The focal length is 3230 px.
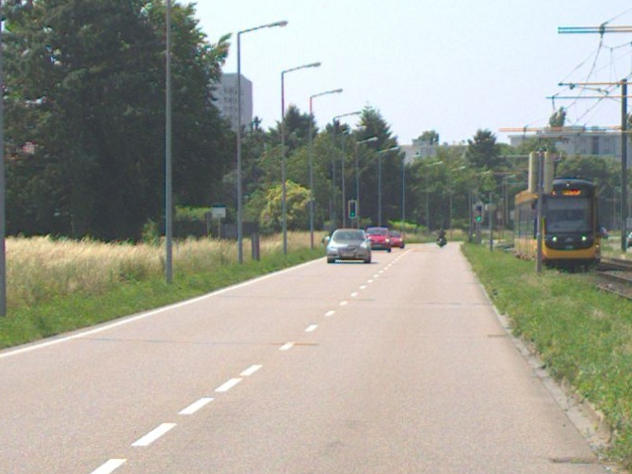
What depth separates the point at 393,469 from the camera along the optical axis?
70.0ft

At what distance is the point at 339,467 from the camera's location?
21.6 meters

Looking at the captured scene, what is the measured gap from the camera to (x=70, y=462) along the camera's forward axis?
2190cm

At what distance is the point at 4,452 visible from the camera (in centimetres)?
2282

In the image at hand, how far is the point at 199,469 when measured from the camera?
21229 mm
